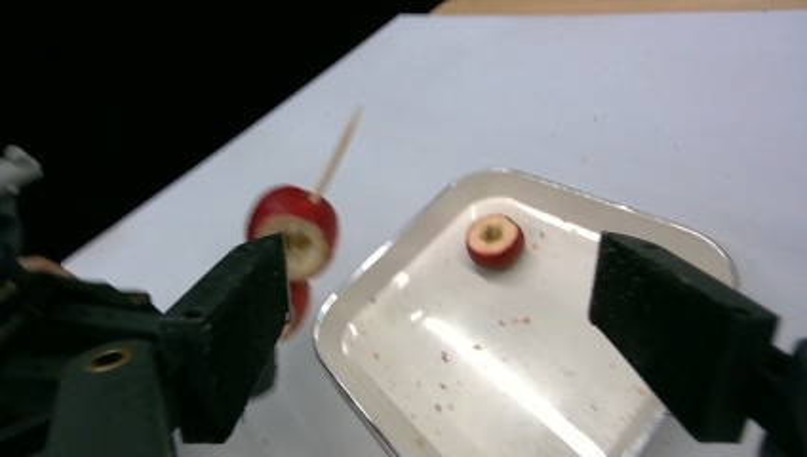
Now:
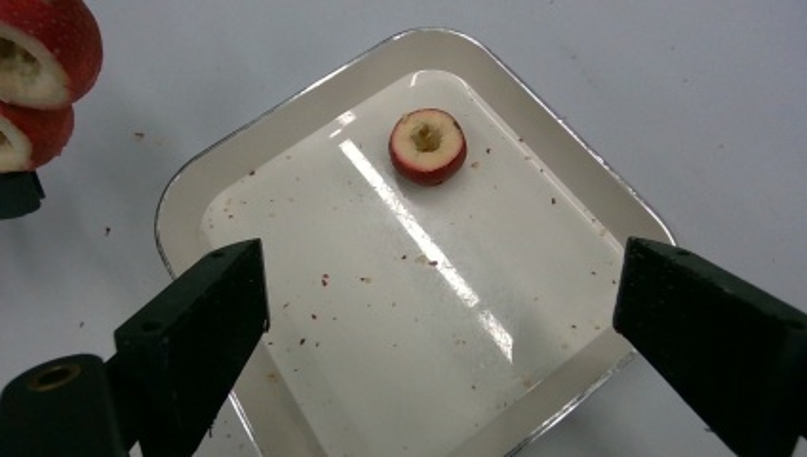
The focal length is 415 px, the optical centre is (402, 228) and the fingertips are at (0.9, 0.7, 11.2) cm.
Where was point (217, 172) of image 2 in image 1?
[349, 306]
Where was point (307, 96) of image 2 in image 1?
[398, 241]
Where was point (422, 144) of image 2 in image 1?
[489, 239]
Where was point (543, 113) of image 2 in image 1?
[573, 195]
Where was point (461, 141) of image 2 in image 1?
[517, 227]
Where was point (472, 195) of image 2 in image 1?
[540, 266]
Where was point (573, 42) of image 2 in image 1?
[580, 151]
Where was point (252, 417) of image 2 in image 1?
out of view
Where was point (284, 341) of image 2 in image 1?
[424, 413]
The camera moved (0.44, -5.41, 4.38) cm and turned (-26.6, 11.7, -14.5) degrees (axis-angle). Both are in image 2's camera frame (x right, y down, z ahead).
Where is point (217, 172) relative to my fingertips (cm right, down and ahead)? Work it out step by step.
Match in image 1: (349, 306)
Lens distortion: small
With the camera's turn undone = (349, 306) rotated by (26.6, -11.7, 14.5) degrees = (262, 80)
Shift in y = 80 - 172 = -92 px
Pixels from centre = 80 - 228 = -148 px
Depth = (focal length · move down - pixels from centre · move ahead) / shift = (415 · (-5.41) - (-148) · 4.38) / (-92) = (-2245.15 - (-648.24)) / (-92) = -1596.91 / (-92) = 17.4 cm
Right of the camera = (x - centre x) · depth / focal length = (217 - 402) · 17.4 / 415 = -7.8 cm
Down from the camera = (y - centre y) · depth / focal length = (172 - 228) · 17.4 / 415 = -2.3 cm
From the fingertips = (right, down, depth) - fingertips = (-7.8, -2.3, 17.4) - (0.9, 0.7, 11.2) = (-8.7, -3.0, 6.2) cm
Would closing now pinch that exact spot? no
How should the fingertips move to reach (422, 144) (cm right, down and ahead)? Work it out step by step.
Match in image 1: (489, 239)
Lens distortion: small
With the camera's turn undone = (489, 239) rotated by (26.6, -11.7, 14.5) degrees = (426, 50)
Shift in y = 50 - 144 = -94 px
Pixels from centre = 50 - 228 = -178 px
Depth = (focal length · move down - pixels from centre · move ahead) / shift = (415 · (-5.41) - (-178) · 4.38) / (-94) = (-2245.15 - (-779.64)) / (-94) = -1465.51 / (-94) = 15.6 cm
Right of the camera = (x - centre x) · depth / focal length = (422 - 402) · 15.6 / 415 = 0.8 cm
Down from the camera = (y - centre y) · depth / focal length = (144 - 228) · 15.6 / 415 = -3.2 cm
From the fingertips = (right, down, depth) - fingertips = (0.8, -3.2, 15.6) - (0.9, 0.7, 11.2) = (-0.1, -3.9, 4.4) cm
Would closing now pinch that exact spot? no
